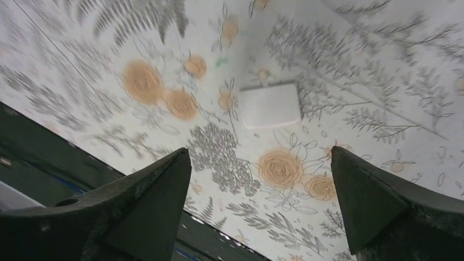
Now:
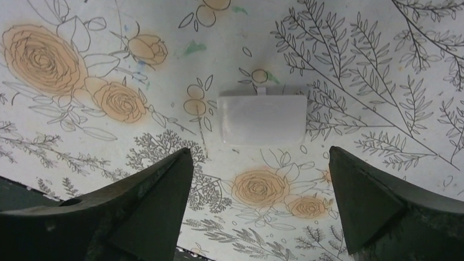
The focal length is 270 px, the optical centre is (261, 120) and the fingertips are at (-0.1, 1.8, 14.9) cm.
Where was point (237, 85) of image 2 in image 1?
[250, 83]
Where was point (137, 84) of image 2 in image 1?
[190, 90]
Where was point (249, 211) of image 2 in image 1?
[275, 193]
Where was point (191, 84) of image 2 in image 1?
[222, 86]
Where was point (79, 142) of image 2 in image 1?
[158, 137]
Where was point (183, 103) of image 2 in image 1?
[218, 101]
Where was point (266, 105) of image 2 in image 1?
[270, 95]
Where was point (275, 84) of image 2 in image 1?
[273, 79]
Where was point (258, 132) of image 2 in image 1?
[269, 117]
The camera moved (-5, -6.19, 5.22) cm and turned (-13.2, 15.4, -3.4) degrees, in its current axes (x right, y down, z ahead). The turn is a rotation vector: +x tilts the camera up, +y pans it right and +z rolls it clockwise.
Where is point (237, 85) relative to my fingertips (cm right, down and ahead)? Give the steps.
In image 1: (250, 83)
Lens distortion: small
Without the rotation = (250, 83) rotated by (13.2, -15.4, 3.4) degrees = (176, 9)
Disparity in y = 9 − 85 = -76 px
Pixels from centre = 9 − 120 = -111 px
Depth = (focal length × move down − pixels from centre × move ahead) ÷ disparity = (270 × (-6.19) − (-111) × 5.22) ÷ (-76) = (-1671.3 − (-579.42)) ÷ (-76) = -1091.88 ÷ (-76) = 14.4 cm
Right of the camera = (x − centre x) × depth ÷ focal length = (237 − 261) × 14.4 ÷ 270 = -1.3 cm
Down from the camera = (y − centre y) × depth ÷ focal length = (85 − 120) × 14.4 ÷ 270 = -1.9 cm
From the fingertips = (right, down, depth) − fingertips = (-1.3, -1.9, 14.4) − (-0.1, 1.8, 14.9) = (-1.2, -3.7, -0.5) cm
Between the fingers? no
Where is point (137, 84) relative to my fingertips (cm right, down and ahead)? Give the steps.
In image 1: (190, 90)
Lens distortion: small
Without the rotation = (190, 90) rotated by (13.2, -15.4, 3.4) degrees = (101, 8)
Disparity in y = 8 − 84 = -76 px
Pixels from centre = 8 − 120 = -112 px
Depth = (focal length × move down − pixels from centre × move ahead) ÷ disparity = (270 × (-6.19) − (-112) × 5.22) ÷ (-76) = (-1671.3 − (-584.64)) ÷ (-76) = -1086.66 ÷ (-76) = 14.3 cm
Right of the camera = (x − centre x) × depth ÷ focal length = (137 − 261) × 14.3 ÷ 270 = -6.6 cm
Down from the camera = (y − centre y) × depth ÷ focal length = (84 − 120) × 14.3 ÷ 270 = -1.9 cm
From the fingertips = (right, down, depth) − fingertips = (-6.6, -1.9, 14.3) − (-0.1, 1.8, 14.9) = (-6.5, -3.7, -0.6) cm
Between the fingers? no
